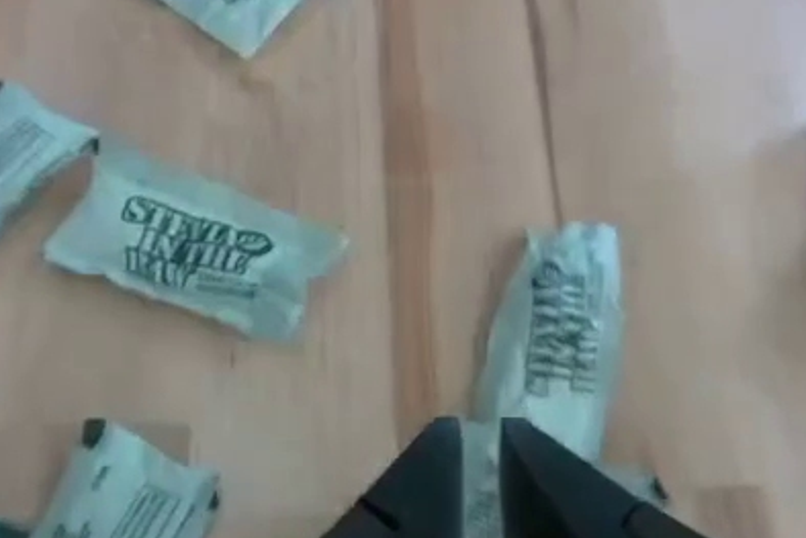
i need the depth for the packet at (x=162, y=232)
6 in
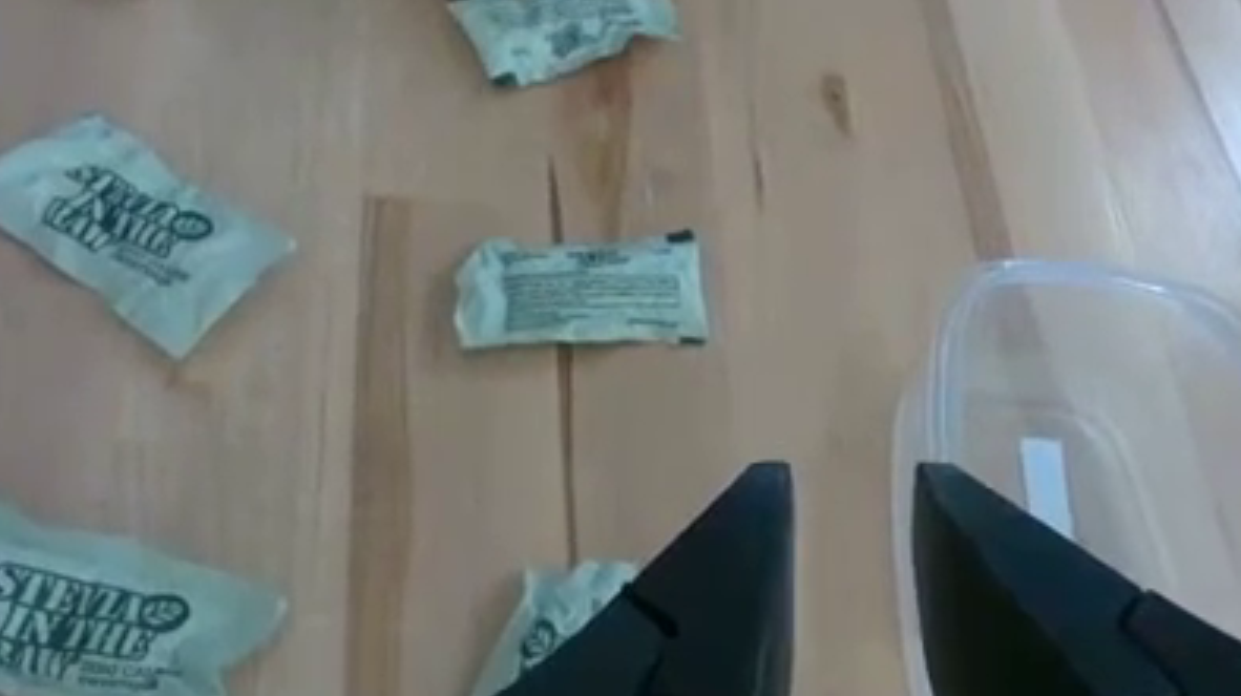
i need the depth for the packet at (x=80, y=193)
8 in
